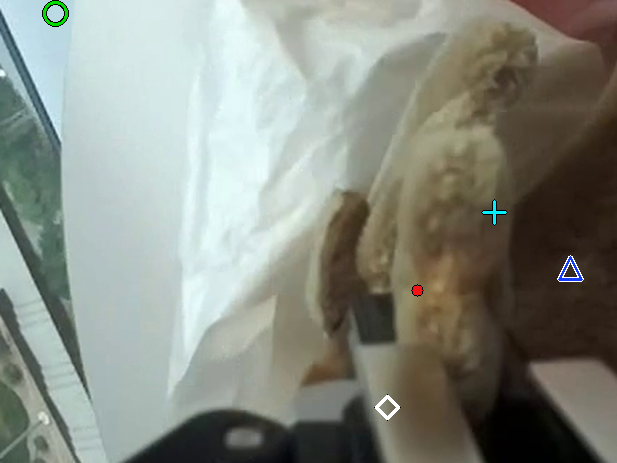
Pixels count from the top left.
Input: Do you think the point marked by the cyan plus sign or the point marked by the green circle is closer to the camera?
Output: point marked by the cyan plus sign
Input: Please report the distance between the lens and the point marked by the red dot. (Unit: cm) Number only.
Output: 13.2
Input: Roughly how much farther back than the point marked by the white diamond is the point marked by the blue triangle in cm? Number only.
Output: 3.9
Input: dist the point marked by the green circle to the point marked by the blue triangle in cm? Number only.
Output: 133.2
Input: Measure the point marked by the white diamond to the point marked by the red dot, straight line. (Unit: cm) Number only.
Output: 1.6
